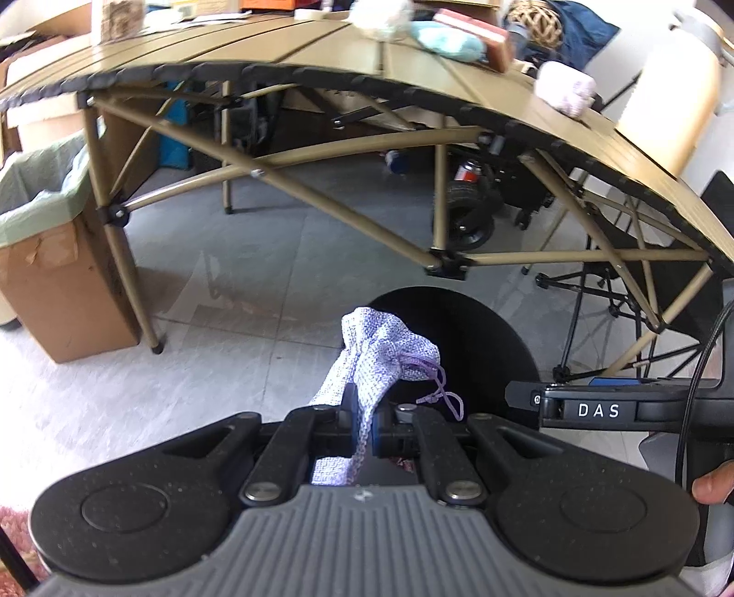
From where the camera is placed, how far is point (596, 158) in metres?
0.17

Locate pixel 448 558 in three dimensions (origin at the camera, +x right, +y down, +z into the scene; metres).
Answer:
(0.013, 0.039, 0.042)

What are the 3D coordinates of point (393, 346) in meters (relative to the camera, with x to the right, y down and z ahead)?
(0.014, 0.019, 0.167)

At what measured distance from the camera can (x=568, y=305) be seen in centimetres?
85.6

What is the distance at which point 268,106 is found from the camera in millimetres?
646

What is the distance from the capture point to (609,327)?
845 mm

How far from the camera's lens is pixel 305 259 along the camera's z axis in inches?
29.70

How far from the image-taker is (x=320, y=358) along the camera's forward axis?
0.61 metres

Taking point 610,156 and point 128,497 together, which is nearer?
point 128,497

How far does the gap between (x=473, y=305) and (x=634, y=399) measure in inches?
10.04

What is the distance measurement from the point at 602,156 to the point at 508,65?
25.8cm

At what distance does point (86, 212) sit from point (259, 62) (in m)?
0.35

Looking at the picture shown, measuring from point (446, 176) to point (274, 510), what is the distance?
0.41 metres

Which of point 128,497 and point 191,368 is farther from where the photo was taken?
point 191,368

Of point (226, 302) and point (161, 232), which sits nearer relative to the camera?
point (226, 302)

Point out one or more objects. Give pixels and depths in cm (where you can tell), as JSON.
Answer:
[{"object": "lilac knitted drawstring pouch", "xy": [383, 354], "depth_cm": 15.9}, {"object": "green liner", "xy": [47, 214]}, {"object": "tan folding table", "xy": [413, 87], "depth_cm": 15.5}, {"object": "black round bin", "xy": [482, 340], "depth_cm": 39.5}]

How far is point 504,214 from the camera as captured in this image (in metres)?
1.08

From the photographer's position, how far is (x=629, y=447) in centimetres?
59.0
